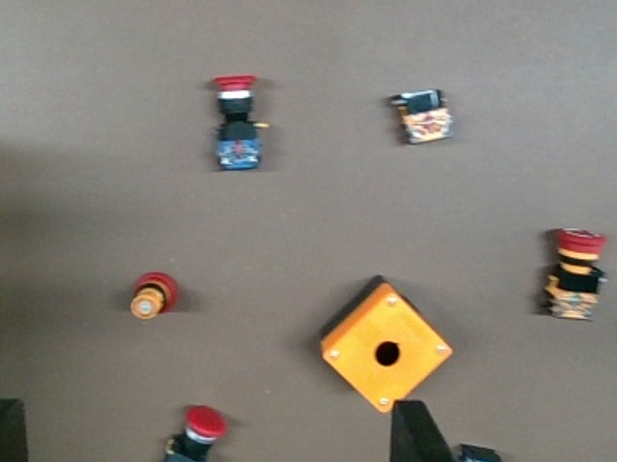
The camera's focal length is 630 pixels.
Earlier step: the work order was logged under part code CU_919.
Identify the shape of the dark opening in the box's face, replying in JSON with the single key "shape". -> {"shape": "circle"}
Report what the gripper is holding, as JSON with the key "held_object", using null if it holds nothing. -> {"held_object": null}
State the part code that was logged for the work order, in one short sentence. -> The logged part code was CU_919.
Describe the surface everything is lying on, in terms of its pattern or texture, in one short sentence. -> The surface is a plain, mostly smooth grey with no bold pattern.
If I'm looking through this camera, how far away is the orange cube at x=385, y=345? No need to be exact. -> 52 cm
